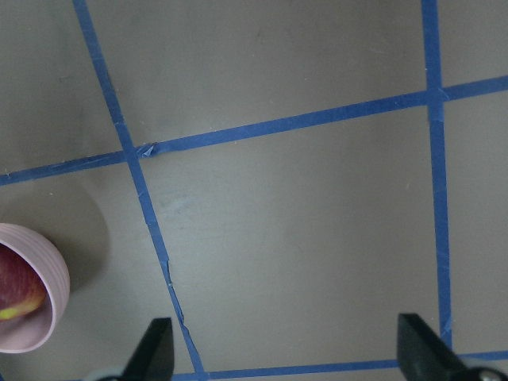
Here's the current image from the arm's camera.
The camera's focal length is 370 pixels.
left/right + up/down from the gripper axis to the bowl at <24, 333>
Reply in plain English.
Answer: Shift 222 mm left and 88 mm down.
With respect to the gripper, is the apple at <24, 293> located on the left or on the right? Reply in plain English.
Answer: Should be left.
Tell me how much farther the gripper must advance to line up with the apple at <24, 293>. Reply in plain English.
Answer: That'd be 132 mm.
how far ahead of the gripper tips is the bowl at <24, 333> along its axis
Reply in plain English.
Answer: Still 160 mm.
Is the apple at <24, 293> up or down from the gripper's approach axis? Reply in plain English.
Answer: It's down.
